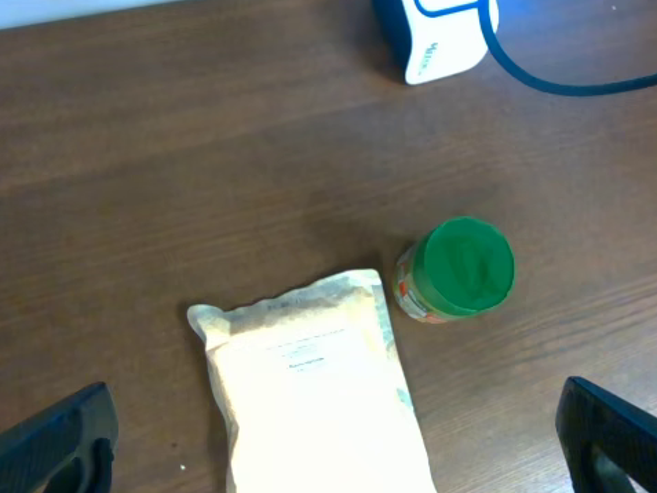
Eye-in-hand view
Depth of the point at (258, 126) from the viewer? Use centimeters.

Close to 39.7cm.

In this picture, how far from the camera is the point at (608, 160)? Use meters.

I'd say 0.437m.

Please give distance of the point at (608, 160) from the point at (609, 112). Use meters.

It comes to 0.057m.

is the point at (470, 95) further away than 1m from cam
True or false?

False.

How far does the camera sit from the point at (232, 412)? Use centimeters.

Around 31.1cm.

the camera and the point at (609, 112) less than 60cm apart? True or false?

True.

